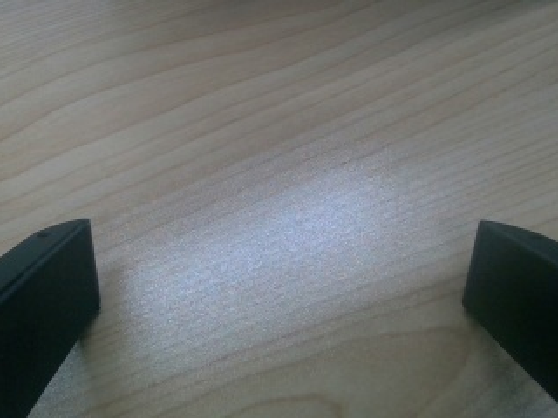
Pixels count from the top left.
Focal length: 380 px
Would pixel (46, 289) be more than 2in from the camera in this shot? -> yes
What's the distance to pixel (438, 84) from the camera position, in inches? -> Roughly 6.7in.
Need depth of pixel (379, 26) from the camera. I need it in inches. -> Its depth is about 7.3in.
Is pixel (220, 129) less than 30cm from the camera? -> yes
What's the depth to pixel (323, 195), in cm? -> About 13.9cm.
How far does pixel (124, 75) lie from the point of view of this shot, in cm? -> Maybe 16.1cm.
